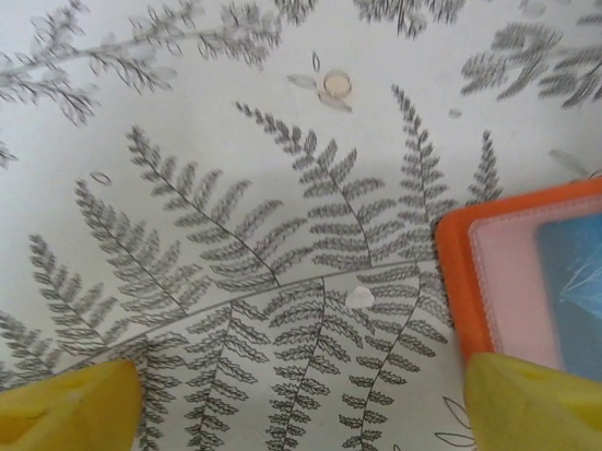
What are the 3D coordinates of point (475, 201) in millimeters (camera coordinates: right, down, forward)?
(48, -7, 116)

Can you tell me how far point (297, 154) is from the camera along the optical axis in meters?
0.11

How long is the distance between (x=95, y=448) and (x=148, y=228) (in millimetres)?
53

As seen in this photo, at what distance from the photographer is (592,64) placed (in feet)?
0.40

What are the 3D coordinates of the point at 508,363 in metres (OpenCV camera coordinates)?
(0.041, 0.027, 0.084)

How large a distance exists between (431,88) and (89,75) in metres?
0.09

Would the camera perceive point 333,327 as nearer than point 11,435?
No

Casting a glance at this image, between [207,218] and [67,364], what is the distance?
0.166 ft

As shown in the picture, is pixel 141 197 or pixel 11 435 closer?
pixel 11 435

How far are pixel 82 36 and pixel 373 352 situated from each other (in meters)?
0.12

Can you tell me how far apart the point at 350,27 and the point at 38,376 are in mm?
124

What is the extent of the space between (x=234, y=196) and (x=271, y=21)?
5.0cm

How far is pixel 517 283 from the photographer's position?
11.0cm

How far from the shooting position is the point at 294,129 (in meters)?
0.12

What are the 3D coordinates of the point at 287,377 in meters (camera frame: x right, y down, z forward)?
(-0.003, 0.039, 0.109)

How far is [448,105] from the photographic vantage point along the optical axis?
0.12 metres

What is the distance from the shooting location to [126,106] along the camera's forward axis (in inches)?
4.45

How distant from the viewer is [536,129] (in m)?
0.12

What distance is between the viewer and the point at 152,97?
0.373 feet

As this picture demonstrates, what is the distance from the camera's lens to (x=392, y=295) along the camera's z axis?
11.2 cm
